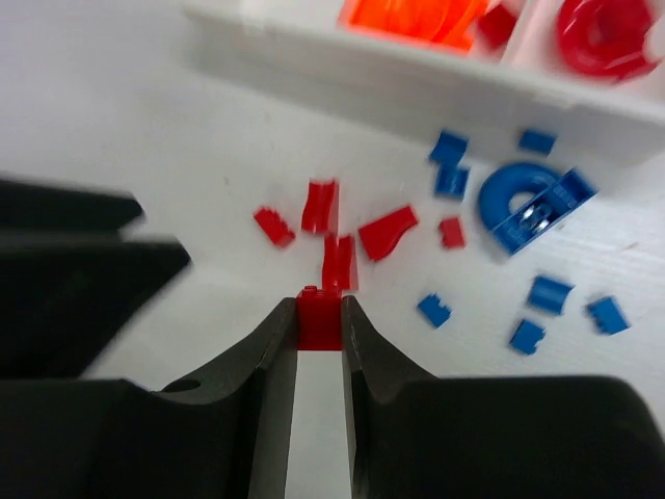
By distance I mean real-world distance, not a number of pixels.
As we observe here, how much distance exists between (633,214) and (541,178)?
47mm

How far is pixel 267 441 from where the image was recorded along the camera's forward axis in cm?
7.6

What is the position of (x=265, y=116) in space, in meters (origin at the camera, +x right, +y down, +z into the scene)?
(-0.044, -0.087, 0.264)

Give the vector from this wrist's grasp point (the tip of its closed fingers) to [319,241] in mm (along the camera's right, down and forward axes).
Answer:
(-4, -26, 95)

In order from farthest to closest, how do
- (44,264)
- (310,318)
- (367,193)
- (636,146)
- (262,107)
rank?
(262,107), (367,193), (636,146), (310,318), (44,264)

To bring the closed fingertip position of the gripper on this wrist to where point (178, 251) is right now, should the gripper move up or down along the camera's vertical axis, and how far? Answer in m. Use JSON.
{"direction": "up", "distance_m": 0.020}

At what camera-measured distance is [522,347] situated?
0.200 meters

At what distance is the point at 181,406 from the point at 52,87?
382 millimetres

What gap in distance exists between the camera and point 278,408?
9.1cm

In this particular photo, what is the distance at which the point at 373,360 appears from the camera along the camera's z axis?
0.087 meters

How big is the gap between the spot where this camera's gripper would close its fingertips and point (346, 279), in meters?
0.075

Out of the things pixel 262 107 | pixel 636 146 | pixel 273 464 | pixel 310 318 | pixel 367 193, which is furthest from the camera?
pixel 262 107

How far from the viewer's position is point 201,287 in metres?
0.265

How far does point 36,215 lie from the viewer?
160mm

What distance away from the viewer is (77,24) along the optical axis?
1.064 ft

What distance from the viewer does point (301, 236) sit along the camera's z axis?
24.8 centimetres

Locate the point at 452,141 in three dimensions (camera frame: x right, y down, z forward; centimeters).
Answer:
(6.4, -6.0, 22.2)

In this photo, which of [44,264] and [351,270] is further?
[351,270]

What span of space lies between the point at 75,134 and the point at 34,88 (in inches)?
2.56

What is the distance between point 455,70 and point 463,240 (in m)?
0.085

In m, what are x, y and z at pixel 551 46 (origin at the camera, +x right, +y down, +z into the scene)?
(0.113, -0.108, 0.212)

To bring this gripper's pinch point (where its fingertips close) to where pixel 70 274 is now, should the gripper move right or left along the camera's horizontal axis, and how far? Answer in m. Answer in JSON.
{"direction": "left", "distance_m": 0.075}

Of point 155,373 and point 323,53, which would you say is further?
point 155,373

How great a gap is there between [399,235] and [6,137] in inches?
13.26

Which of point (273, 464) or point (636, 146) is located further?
point (636, 146)

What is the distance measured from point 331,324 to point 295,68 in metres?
0.178

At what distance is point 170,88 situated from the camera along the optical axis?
0.289 metres
